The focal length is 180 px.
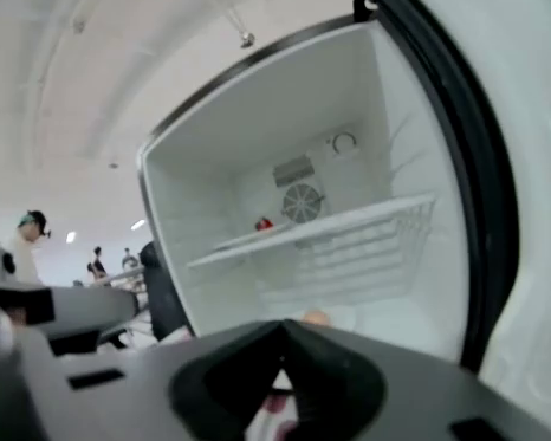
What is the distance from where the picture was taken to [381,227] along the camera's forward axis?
12.40 inches

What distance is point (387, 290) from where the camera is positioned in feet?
1.034

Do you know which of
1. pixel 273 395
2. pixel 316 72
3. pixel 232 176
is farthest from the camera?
pixel 232 176

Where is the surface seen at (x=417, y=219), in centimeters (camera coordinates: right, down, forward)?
(18.7, -0.4, 19.6)

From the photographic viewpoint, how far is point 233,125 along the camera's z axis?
0.838 ft

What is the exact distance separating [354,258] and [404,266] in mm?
102

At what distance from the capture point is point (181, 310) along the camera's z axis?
0.822 feet

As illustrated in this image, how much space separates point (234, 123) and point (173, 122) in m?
0.089

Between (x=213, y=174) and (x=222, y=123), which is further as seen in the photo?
(x=213, y=174)

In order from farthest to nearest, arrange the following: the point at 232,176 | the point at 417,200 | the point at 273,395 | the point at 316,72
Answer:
the point at 232,176, the point at 273,395, the point at 316,72, the point at 417,200

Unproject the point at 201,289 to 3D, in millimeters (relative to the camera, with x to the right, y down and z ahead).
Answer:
(-129, 118, 282)

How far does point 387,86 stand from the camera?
159mm

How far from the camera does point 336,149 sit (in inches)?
13.22

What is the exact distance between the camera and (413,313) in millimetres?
240

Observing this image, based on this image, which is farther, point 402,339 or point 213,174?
point 213,174

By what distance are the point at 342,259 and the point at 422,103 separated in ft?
0.986

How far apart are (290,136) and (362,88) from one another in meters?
0.155

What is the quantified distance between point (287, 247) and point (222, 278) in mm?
155

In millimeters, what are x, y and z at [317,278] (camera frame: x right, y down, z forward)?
(93, 128, 373)

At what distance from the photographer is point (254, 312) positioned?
15.18 inches

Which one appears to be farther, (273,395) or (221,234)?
(221,234)

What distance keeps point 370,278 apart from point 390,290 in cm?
5.1

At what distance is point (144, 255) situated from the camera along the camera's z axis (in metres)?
0.948
